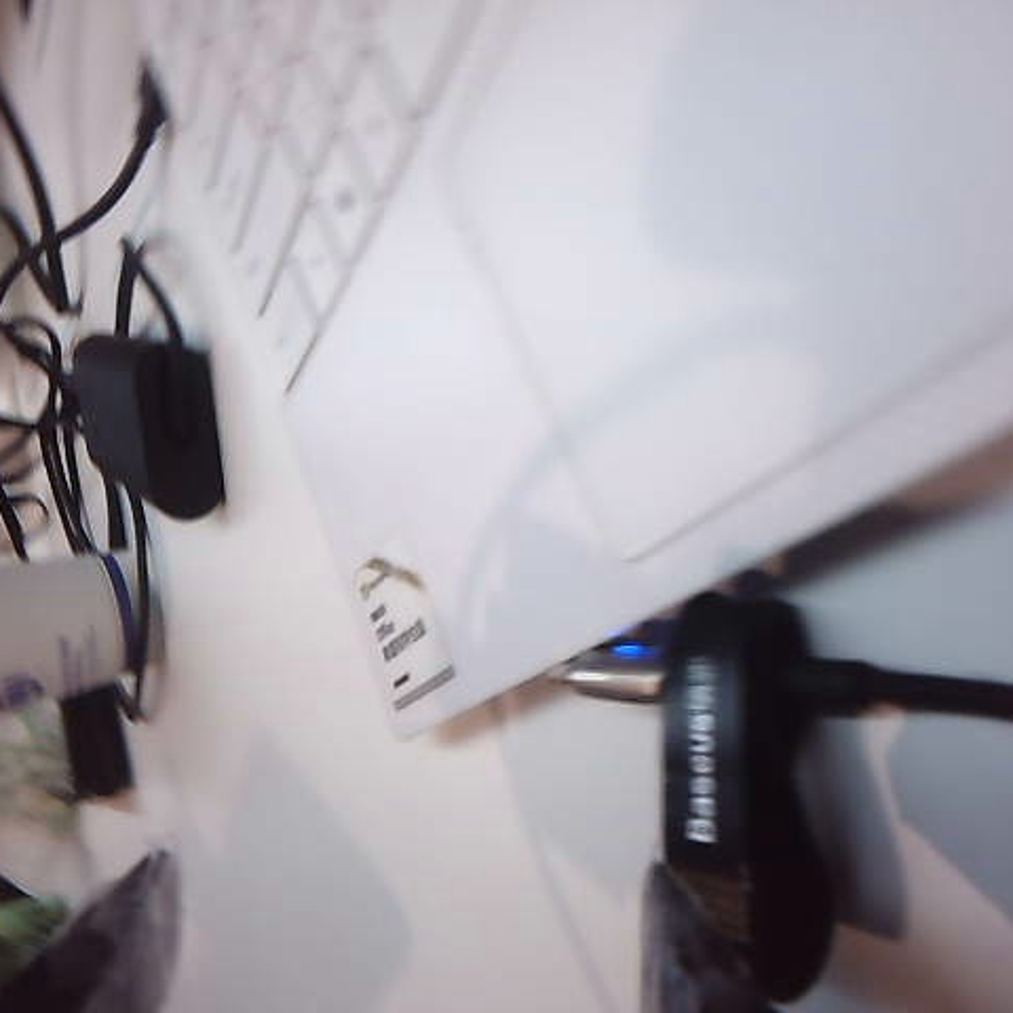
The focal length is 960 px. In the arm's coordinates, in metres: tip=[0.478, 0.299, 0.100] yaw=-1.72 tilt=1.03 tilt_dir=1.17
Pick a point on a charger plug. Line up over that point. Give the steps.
Charger plug: pixel (739, 803)
Where the gripper would land: (704, 764)
Gap right in the image ≈ 0.005 m
Gap up in the image ≈ -0.002 m
Image right, in the arm's axes = (cos(yaw), sin(yaw)) = (cos(-1.72), sin(-1.72)) = (-0.149, -0.989)
Image up, in the arm's axes = (-sin(yaw), cos(yaw)) = (0.989, -0.149)
Move = gap right * image right + gap up * image up = 0.005 * (-0.149, -0.989) + (-0.002) * (0.989, -0.149) = (-0.003, -0.005) m
Target = tip + move = (0.478, 0.299) + (-0.003, -0.005) = (0.475, 0.294) m
Distance to move = sqrt((-0.003)^2 + (-0.005)^2) = 0.006 m
Lined up before the move (within 0.02 m)? 0.006 < 0.02, so yes
